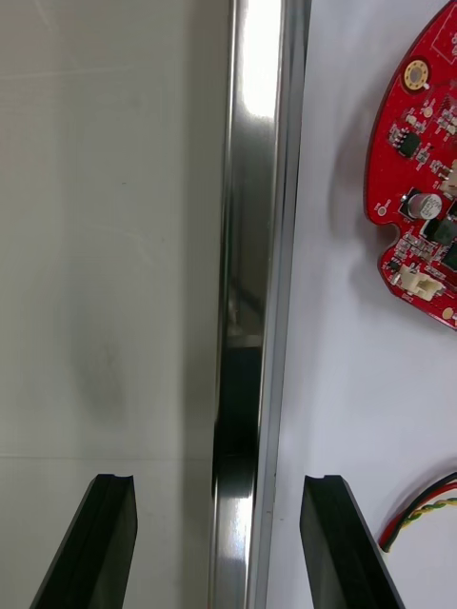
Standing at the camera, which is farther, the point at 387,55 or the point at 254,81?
the point at 387,55

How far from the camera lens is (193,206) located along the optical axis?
0.107 m

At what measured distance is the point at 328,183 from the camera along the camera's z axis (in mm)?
106

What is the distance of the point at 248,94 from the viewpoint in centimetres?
7.3

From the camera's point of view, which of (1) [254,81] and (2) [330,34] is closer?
(1) [254,81]

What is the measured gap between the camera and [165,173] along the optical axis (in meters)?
0.105

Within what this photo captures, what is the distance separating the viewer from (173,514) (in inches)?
5.21

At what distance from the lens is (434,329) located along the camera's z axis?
11.9cm

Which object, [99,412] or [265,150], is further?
[99,412]

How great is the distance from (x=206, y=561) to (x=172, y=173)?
0.136 m

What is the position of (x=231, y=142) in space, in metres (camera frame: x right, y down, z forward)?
(0.002, -0.033, 0.075)

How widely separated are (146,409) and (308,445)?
0.056 meters

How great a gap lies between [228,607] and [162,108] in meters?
0.138

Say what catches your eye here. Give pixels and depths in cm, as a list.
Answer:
- circuit board (425, 190): 9.6 cm

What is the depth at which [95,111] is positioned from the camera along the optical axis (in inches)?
3.97

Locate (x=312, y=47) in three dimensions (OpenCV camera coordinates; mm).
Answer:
(24, -67, 97)

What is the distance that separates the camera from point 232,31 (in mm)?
71

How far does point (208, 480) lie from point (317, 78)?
0.128 metres
